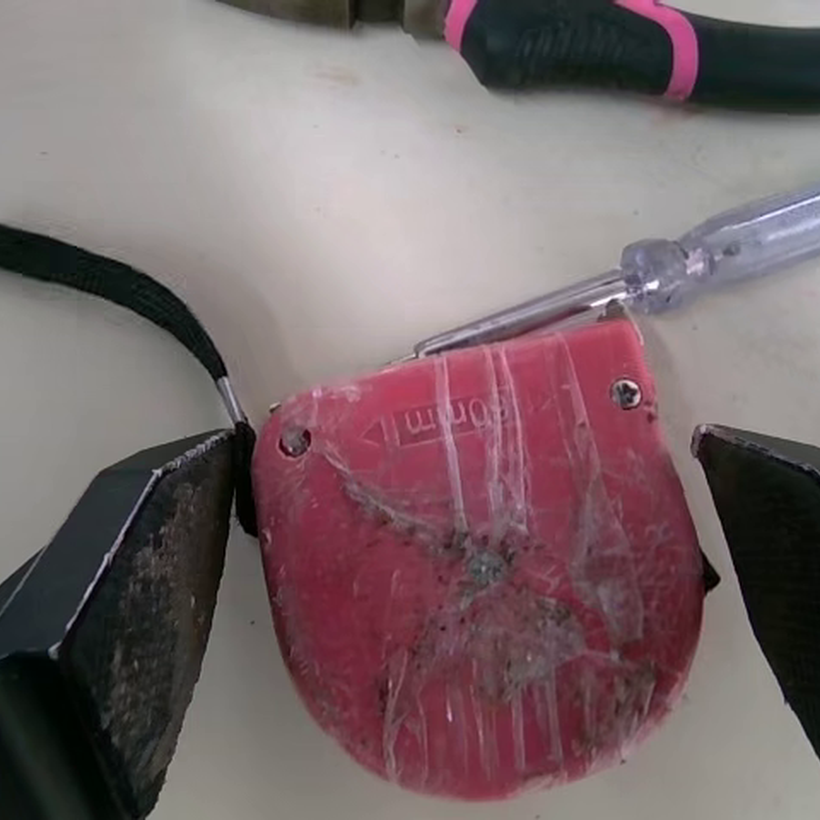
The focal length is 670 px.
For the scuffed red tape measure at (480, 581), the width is 0.055 meters.
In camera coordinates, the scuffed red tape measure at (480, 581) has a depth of 0.083 meters.
